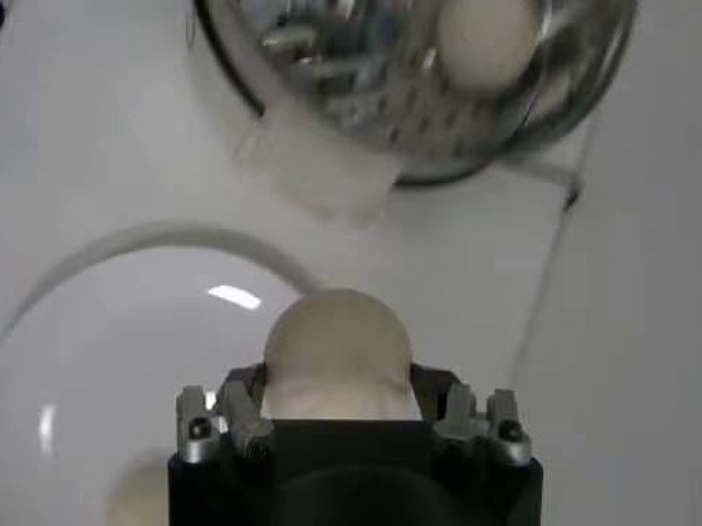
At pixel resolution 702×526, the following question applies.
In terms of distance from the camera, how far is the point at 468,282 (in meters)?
0.535

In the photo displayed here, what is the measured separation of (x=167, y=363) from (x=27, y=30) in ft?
1.036

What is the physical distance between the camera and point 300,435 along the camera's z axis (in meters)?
0.155

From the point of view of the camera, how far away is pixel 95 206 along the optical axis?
1.305 ft

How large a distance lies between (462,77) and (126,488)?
1.424 feet

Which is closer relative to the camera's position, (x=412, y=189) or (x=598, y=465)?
(x=598, y=465)

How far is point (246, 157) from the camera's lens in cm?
44.8

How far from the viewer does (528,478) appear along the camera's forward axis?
5.62 inches

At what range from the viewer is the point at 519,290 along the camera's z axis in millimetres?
561

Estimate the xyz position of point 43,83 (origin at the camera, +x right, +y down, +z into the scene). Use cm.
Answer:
(-26.7, -15.6, 38.6)

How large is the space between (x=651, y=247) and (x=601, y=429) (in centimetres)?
18.3

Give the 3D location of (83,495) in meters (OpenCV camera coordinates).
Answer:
(-0.232, 0.201, 0.386)

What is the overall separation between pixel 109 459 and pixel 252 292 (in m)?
0.192

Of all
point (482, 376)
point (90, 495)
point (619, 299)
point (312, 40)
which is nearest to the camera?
point (312, 40)

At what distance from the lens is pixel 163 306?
0.410m

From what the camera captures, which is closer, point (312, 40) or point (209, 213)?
point (312, 40)

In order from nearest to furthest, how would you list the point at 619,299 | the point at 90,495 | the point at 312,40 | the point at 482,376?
the point at 312,40 → the point at 90,495 → the point at 619,299 → the point at 482,376

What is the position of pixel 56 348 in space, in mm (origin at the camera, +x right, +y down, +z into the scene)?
(-249, 72, 377)

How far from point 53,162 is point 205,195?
0.430ft

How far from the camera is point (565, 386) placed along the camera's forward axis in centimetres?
48.6

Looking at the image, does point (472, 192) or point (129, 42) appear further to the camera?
point (472, 192)

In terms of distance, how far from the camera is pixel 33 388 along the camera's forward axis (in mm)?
371

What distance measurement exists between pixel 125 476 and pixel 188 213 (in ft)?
0.795
